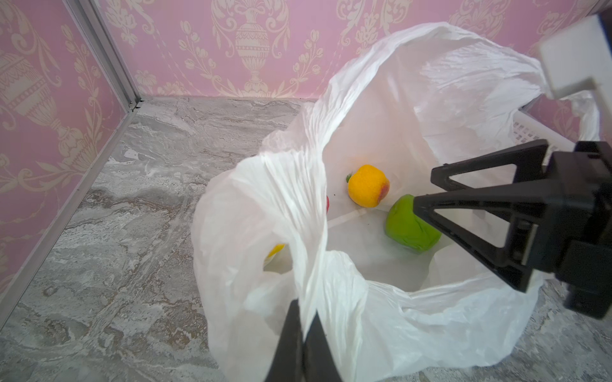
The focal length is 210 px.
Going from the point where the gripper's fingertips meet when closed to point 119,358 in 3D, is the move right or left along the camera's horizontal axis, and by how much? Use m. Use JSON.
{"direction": "left", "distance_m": 0.198}

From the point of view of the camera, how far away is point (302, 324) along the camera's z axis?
0.076 metres

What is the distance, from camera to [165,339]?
0.806 ft

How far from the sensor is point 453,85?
201 millimetres

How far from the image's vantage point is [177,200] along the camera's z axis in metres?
0.361

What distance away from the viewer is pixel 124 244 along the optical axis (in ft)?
1.011

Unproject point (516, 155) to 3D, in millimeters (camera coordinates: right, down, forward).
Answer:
(164, -23, 165)

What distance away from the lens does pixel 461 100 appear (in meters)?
0.205

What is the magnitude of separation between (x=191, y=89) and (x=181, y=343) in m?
0.560

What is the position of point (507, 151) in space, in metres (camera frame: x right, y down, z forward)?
(0.161, -0.027, 0.169)

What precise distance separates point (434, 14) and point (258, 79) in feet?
1.516

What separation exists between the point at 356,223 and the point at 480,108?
0.709 ft

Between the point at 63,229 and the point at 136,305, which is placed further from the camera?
the point at 63,229

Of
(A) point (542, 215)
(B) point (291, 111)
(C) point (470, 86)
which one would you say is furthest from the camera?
(B) point (291, 111)

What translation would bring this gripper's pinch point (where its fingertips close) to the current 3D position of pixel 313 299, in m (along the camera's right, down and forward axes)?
(0.005, -0.011, -0.011)

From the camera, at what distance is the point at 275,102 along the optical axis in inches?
22.82

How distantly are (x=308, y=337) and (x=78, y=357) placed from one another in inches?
12.40

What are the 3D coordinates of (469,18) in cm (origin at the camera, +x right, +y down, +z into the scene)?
(41.6, -39.7, 53.7)

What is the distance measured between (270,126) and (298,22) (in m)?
0.235

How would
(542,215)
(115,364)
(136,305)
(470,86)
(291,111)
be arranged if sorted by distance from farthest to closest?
(291,111)
(136,305)
(115,364)
(470,86)
(542,215)

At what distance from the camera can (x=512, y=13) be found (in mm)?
539

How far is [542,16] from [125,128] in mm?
1052

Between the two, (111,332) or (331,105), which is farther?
(111,332)

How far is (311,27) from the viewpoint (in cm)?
51.2

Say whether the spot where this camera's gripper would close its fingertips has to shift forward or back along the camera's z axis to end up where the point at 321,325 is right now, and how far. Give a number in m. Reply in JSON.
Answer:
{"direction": "back", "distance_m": 0.018}

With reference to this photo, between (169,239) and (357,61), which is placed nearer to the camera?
(357,61)

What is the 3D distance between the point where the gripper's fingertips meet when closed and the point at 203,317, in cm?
22.8
